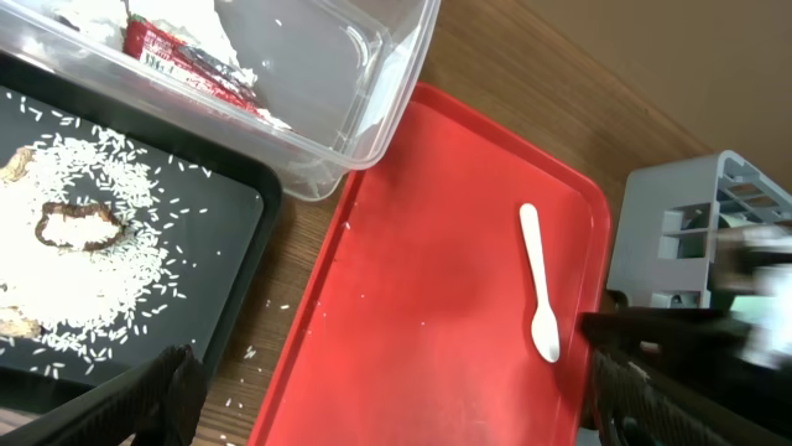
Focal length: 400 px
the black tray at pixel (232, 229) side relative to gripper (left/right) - left
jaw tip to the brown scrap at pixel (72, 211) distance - 258 mm
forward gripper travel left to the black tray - 205 mm
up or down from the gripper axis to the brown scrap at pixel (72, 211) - down
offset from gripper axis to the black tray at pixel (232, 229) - 127 mm to the left, then 68 mm down
